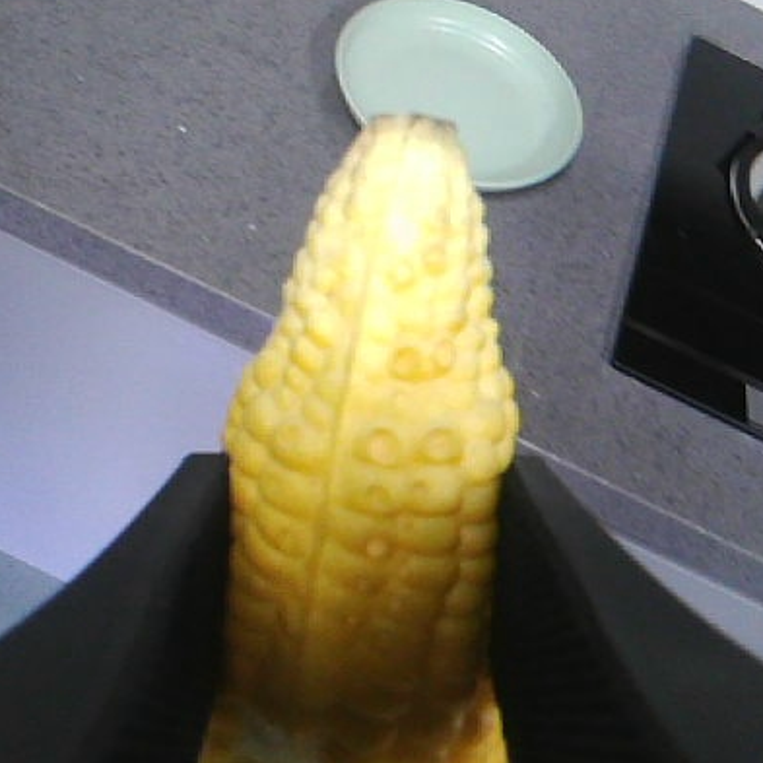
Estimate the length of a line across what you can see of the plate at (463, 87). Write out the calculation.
Real size ≈ 19.4 cm
Edge pixels: (348, 22), (575, 150)
Size in pixels = √((575 − 348)² + (150 − 22)²) = 261 px
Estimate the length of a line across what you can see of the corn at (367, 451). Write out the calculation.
Real size ≈ 3.3 cm
Edge pixels: (225, 446), (510, 456)
Size in pixels = √((510 − 225)² + (456 − 446)²) = 285 px
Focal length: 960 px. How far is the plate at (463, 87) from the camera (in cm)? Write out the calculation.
Distance from the camera = focal length × real size ÷ size in pixels = 960 × 19.4 ÷ 261 = 71.4 cm
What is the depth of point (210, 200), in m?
0.618
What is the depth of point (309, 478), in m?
0.101
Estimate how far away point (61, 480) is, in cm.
90.1
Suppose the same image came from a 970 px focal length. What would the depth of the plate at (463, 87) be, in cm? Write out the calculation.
Distance from the camera = focal length × real size ÷ size in pixels = 970 × 19.4 ÷ 261 = 72.1 cm
